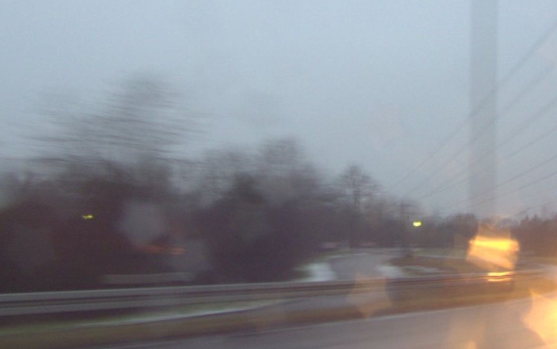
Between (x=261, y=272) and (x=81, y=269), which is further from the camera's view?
(x=261, y=272)

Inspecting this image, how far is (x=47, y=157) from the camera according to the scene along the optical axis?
88.9 feet

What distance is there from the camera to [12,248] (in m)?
18.0

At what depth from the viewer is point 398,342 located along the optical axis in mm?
9259

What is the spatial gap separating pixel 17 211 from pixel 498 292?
52.0ft

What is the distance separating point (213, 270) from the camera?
23.2 m

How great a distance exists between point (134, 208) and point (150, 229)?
7.55 feet

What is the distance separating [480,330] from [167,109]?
19.9 meters

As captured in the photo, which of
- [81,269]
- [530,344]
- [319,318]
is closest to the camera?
[530,344]

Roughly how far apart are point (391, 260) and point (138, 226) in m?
29.1

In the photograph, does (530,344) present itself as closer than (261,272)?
Yes

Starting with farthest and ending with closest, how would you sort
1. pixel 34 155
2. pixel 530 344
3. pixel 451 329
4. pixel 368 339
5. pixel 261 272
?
pixel 261 272
pixel 34 155
pixel 451 329
pixel 368 339
pixel 530 344

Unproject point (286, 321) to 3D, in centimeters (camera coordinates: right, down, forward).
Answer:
(16, 268, 1173)

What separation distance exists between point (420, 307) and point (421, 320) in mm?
2638

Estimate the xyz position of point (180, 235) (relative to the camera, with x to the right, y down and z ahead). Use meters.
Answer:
(-3.58, 2.14, 22.85)

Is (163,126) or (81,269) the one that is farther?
(163,126)

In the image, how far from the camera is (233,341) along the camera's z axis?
9.41 m

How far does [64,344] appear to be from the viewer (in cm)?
886

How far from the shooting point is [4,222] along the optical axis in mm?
21156

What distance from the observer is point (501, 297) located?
1716 centimetres

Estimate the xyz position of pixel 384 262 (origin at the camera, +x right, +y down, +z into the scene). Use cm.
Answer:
(786, 624, 4592)

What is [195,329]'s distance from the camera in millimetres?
10476

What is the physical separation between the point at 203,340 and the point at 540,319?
6.92 m
